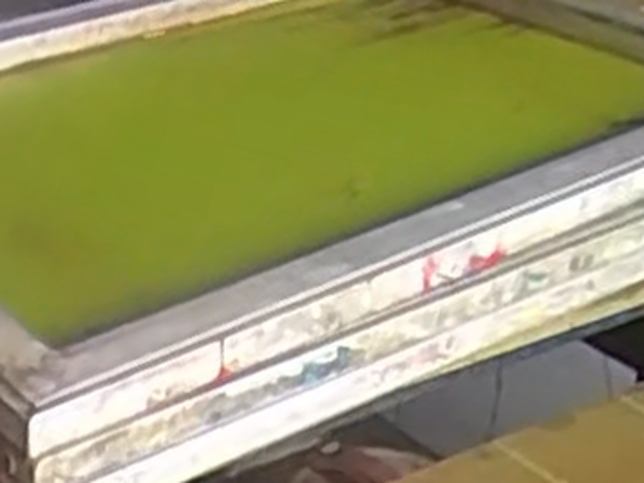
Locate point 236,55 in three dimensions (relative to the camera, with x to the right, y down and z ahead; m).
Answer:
(-0.066, -0.142, 1.060)

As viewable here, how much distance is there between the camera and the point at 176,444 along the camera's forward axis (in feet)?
2.159

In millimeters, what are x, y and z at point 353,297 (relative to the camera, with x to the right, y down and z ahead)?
(16, 29, 707)

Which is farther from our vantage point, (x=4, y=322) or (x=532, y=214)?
(x=532, y=214)

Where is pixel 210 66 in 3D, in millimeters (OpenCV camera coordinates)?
(-85, -133, 1048)

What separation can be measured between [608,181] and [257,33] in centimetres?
37.2

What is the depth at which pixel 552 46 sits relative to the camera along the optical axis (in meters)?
1.098

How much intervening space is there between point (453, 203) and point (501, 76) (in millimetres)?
300

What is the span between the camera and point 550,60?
42.51 inches

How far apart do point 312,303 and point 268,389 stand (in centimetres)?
4.9

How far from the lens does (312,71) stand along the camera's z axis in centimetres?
107.4

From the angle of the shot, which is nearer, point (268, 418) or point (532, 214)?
point (268, 418)

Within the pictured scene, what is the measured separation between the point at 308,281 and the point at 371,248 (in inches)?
1.76

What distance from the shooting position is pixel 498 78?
1.052 m

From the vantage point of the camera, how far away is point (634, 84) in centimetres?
104.1

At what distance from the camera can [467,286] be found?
2.472 ft

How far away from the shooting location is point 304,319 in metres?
0.682

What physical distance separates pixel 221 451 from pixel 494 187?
230mm

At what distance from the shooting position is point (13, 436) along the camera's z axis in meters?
0.612

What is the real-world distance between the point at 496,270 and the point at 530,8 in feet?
1.404
